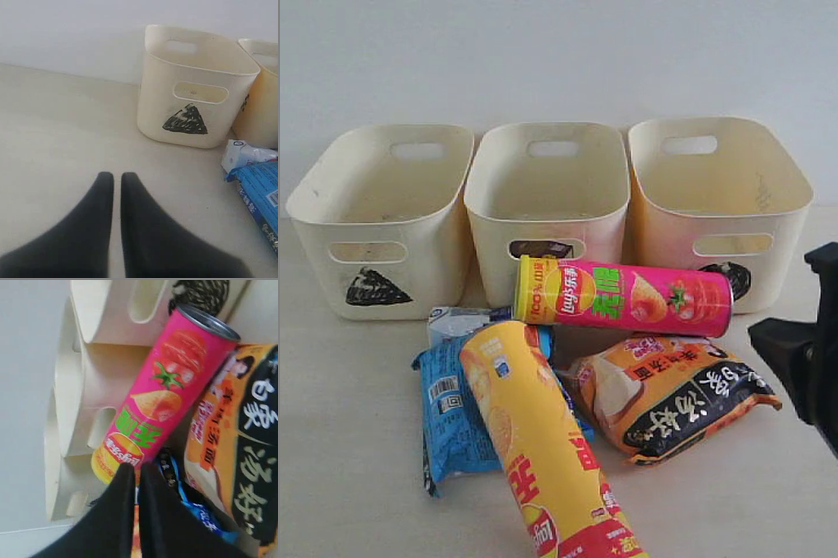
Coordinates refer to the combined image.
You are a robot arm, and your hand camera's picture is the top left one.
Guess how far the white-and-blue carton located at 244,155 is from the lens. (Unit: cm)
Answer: Approximately 34.0 centimetres.
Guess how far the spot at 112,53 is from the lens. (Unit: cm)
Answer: Approximately 55.5 centimetres.
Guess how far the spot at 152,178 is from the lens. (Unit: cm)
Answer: Approximately 35.7 centimetres.
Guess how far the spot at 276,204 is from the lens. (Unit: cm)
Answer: Approximately 27.5 centimetres.
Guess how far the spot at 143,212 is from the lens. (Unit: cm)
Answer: Approximately 8.2 centimetres.
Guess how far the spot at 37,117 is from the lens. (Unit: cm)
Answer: Approximately 43.1 centimetres.
